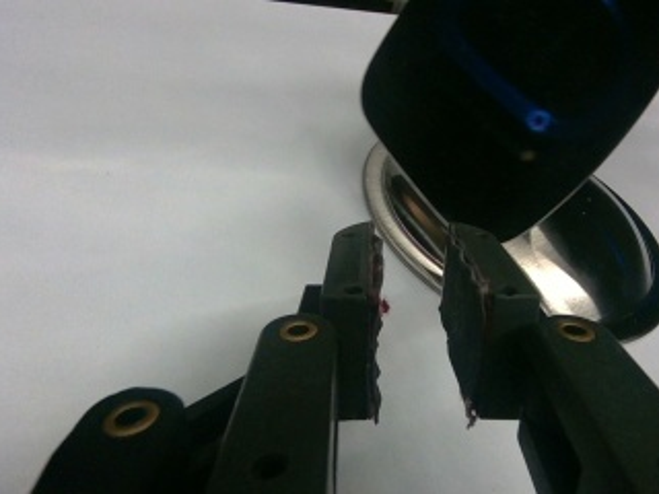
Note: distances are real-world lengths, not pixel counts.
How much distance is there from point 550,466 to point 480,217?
3.93 inches

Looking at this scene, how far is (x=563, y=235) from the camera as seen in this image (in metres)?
0.197

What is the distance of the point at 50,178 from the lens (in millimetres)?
170

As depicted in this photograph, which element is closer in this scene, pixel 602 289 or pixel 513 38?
pixel 513 38

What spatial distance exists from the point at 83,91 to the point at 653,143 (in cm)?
35.2

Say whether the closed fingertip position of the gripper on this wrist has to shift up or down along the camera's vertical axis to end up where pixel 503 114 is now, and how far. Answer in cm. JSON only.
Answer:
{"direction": "up", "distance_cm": 4.5}

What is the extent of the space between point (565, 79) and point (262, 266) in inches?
4.50

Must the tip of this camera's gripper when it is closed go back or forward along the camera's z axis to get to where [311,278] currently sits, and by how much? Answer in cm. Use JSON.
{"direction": "forward", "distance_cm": 4.7}

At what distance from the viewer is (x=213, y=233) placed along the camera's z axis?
0.540ft

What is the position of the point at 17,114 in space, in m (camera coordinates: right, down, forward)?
(-0.125, -0.054, 0.191)

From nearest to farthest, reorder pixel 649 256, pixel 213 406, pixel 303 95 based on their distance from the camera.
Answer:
pixel 213 406 → pixel 649 256 → pixel 303 95

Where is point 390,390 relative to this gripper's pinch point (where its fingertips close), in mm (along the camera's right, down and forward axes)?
(-2, 41, 22)

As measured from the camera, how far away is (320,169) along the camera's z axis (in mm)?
203

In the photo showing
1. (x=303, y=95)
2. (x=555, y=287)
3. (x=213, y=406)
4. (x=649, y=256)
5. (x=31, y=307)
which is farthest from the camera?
(x=303, y=95)

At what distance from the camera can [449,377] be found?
138 millimetres

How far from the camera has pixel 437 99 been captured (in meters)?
0.152

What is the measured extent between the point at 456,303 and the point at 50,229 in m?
0.134

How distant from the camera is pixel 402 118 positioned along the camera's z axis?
0.161 m

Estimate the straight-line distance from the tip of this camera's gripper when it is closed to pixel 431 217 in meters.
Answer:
0.081

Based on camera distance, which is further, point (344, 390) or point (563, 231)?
point (563, 231)

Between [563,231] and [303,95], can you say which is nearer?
[563,231]

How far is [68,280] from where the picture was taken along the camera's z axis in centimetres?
14.1

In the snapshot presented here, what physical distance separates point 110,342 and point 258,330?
0.133 ft

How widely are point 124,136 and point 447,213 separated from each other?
5.40 inches

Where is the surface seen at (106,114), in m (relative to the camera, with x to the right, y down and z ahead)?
(-0.096, -0.058, 0.202)

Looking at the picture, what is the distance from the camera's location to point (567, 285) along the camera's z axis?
0.174 m

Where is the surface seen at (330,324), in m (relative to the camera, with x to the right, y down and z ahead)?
(0.000, 0.013, 0.074)
